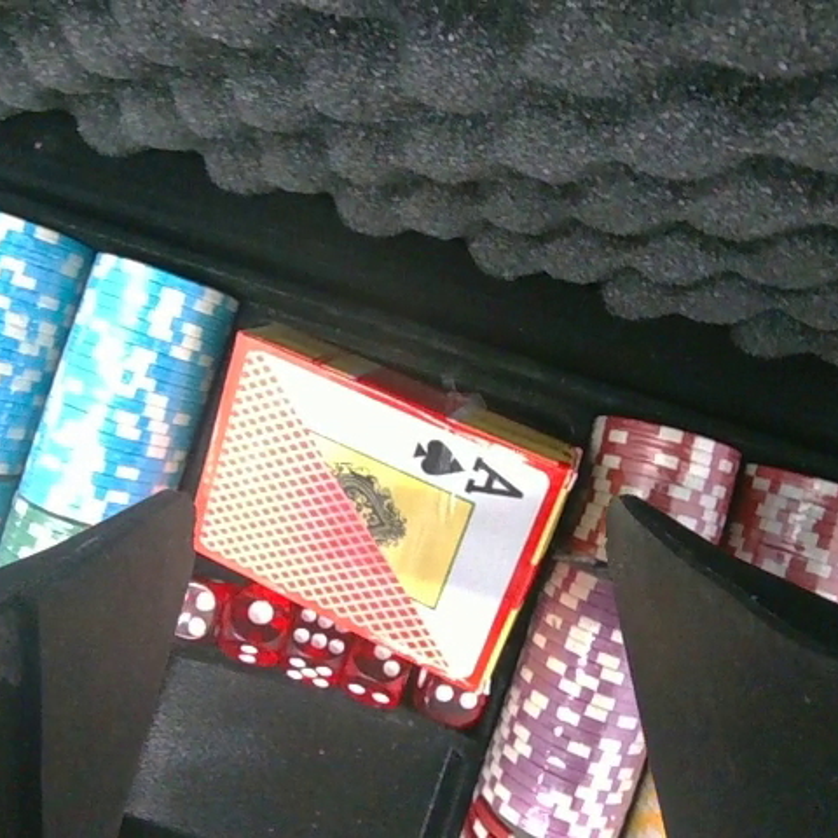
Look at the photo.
Operator: Depth reading at the red die @ 454,706? Measure in inches. Tell me briefly.
Robot: The estimated depth of the red die @ 454,706 from the camera is 8.3 in.
Operator: Is the breadth of the tiny red dice @ 254,636 smaller than 2 in? Answer yes or no.
Robot: Yes.
Operator: How far from the camera would you say the tiny red dice @ 254,636 is? Measure in inches. Tell me briefly.
Robot: Looking through the camera, the tiny red dice @ 254,636 is about 8.1 in away.
